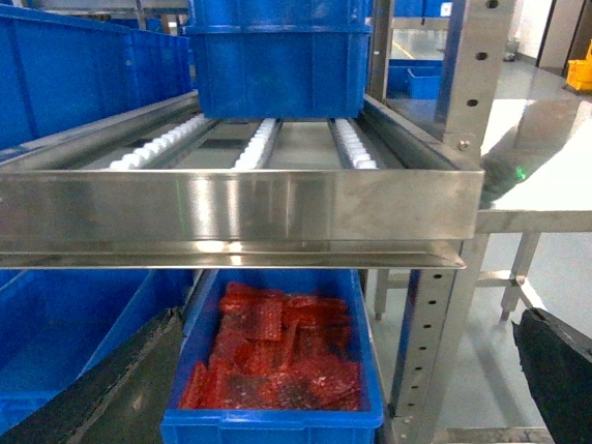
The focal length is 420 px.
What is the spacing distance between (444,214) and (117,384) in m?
0.35

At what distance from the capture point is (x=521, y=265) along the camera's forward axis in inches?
53.52

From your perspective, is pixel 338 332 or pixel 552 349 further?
pixel 338 332

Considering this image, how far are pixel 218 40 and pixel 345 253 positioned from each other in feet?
1.86

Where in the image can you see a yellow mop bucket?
(590, 57)

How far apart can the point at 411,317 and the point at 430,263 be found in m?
0.26

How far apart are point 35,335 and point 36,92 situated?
0.72m

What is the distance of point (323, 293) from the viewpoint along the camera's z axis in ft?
3.40

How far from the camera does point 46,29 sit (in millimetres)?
557

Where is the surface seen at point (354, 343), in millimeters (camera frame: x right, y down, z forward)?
(117, 243, 824)

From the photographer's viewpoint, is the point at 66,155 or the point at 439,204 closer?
the point at 439,204

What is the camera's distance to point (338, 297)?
3.368ft

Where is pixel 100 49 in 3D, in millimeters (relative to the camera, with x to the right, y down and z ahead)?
(-327, -291, 708)

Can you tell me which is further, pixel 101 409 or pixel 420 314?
pixel 420 314

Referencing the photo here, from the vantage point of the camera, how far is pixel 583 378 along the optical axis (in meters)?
0.08

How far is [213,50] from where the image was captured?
0.79m

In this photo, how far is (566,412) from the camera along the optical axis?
81 millimetres

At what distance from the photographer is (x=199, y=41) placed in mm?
784

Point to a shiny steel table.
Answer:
(561, 166)
